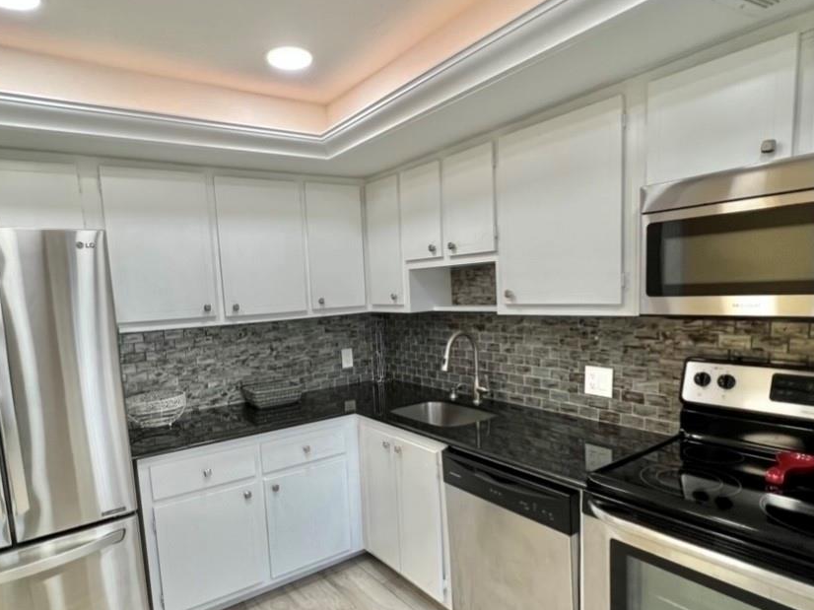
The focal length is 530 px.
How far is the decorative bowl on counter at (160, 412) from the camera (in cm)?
268.6
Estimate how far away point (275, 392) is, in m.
2.955
